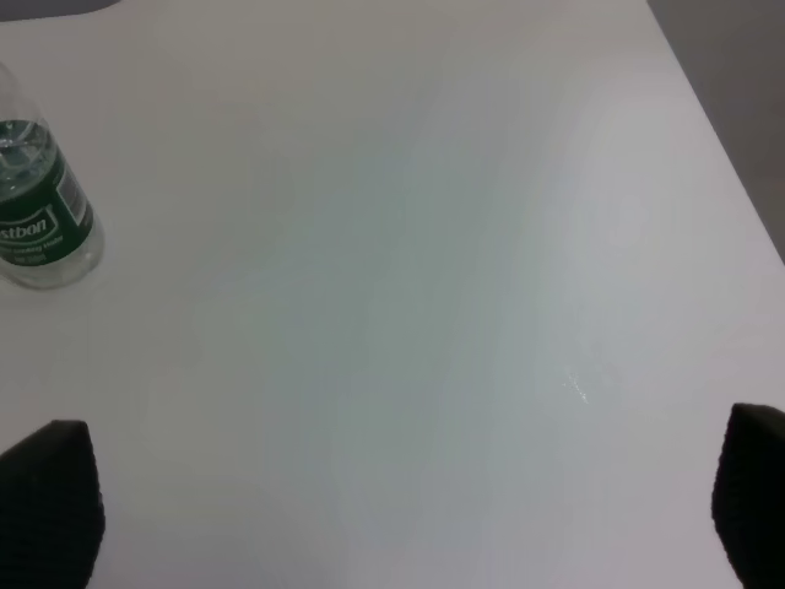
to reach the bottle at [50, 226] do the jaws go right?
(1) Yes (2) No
2
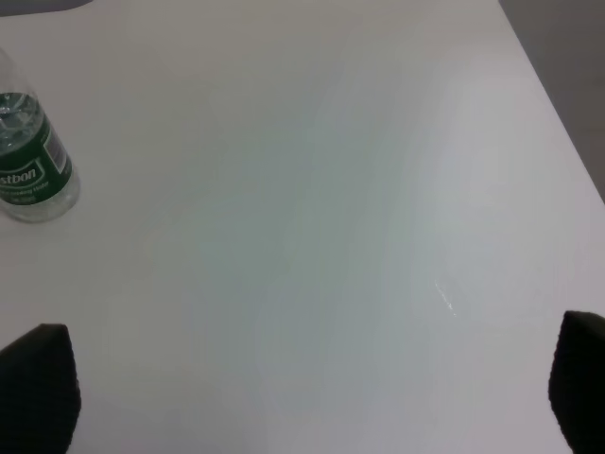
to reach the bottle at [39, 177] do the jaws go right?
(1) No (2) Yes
1
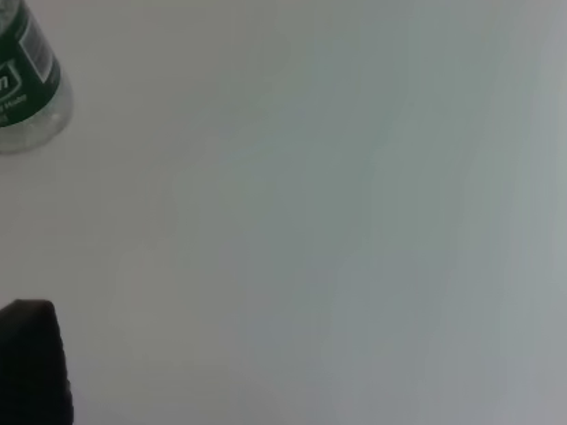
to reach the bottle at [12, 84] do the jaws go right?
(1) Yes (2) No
2
